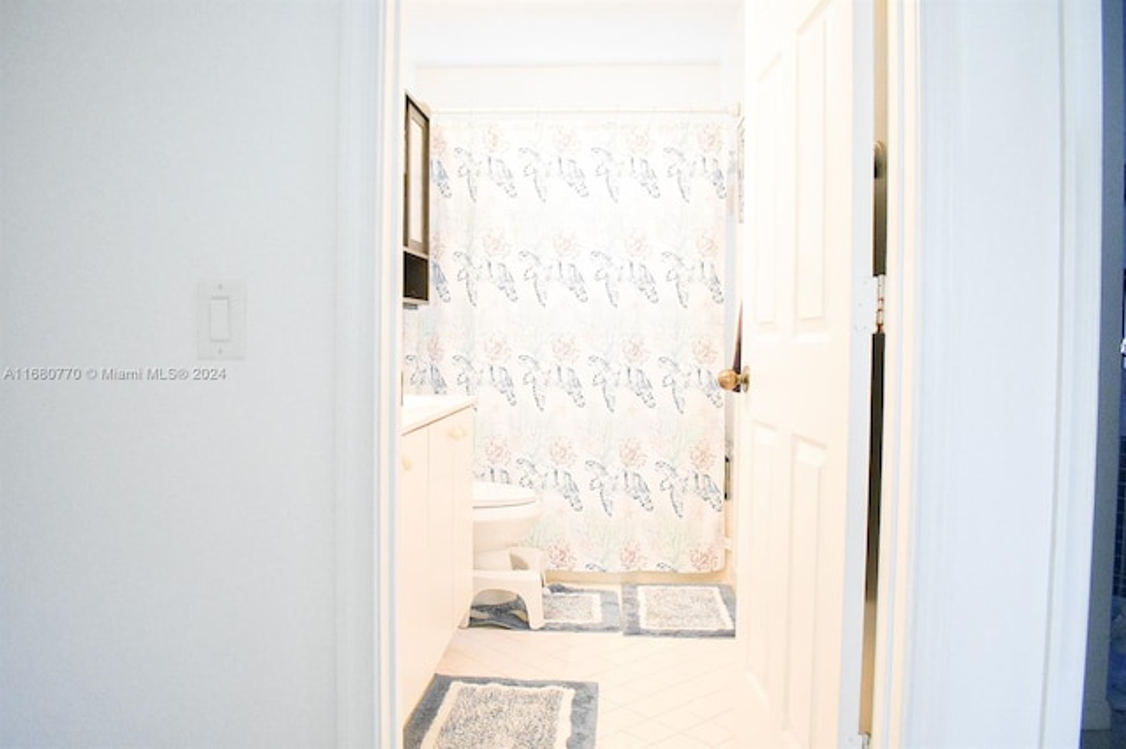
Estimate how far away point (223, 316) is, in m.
1.070
